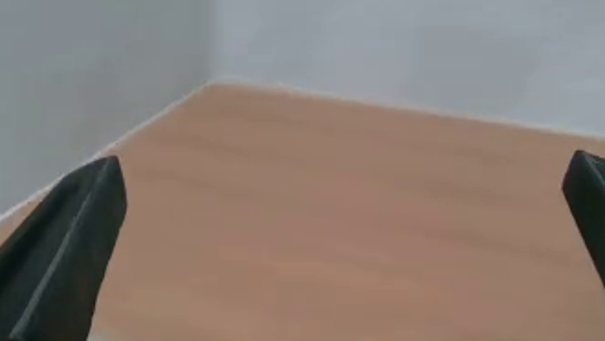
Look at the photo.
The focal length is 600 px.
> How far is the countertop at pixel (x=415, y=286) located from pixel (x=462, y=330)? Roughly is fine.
7 centimeters
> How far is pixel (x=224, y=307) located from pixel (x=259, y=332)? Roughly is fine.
5 centimeters
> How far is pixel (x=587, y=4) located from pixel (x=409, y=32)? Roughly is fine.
24 centimeters
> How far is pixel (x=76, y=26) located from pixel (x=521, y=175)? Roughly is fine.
60 centimeters
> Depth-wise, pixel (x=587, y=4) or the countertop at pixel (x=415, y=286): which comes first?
The countertop at pixel (x=415, y=286)
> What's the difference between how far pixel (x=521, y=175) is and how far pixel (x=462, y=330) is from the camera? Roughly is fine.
26 centimeters
